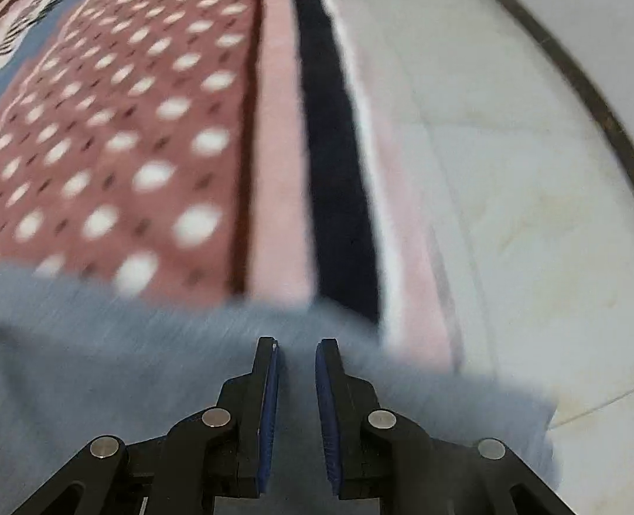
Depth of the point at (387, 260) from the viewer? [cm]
Around 17.7 cm.

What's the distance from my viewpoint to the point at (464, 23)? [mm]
Around 1221 mm.

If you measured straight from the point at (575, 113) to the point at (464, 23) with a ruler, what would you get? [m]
Around 0.608 m.

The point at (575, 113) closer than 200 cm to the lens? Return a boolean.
True

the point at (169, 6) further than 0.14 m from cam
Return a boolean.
True

